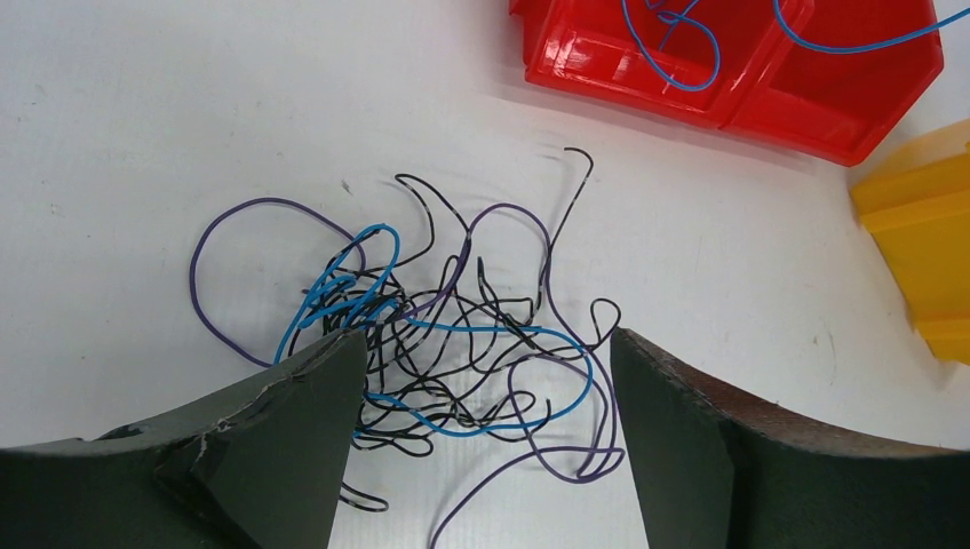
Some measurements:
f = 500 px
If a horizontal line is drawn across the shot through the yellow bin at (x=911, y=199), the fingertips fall below it.
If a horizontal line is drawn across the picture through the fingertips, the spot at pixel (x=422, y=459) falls below it.
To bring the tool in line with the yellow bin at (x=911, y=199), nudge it right.
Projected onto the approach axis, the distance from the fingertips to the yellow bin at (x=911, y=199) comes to 16.9 centimetres.
